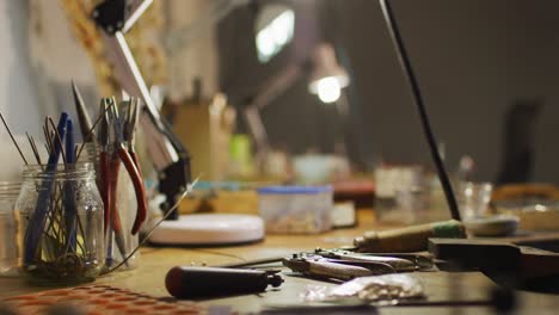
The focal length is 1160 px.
the glass jar at [60, 224] maximum length	11.6 cm
the metal pliers on desk at [349, 264] span	14.5 cm
the glass jar at [60, 224] span across	8.1 cm
est. distance the glass jar at [60, 224] to the metal pliers on desk at [349, 264]	28.4 cm
